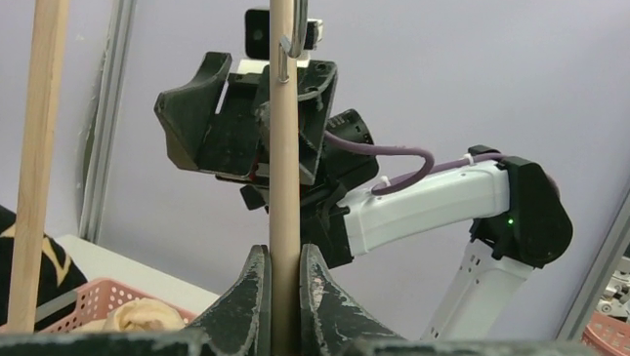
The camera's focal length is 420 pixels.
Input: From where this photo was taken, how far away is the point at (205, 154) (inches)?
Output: 12.2 inches
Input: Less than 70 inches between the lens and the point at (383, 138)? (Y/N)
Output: Y
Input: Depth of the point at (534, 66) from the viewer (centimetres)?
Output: 74.0 centimetres
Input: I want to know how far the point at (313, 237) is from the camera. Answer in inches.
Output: 15.8 inches
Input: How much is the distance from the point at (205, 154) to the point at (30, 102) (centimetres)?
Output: 20.1 centimetres
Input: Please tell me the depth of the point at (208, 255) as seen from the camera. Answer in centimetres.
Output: 93.6 centimetres
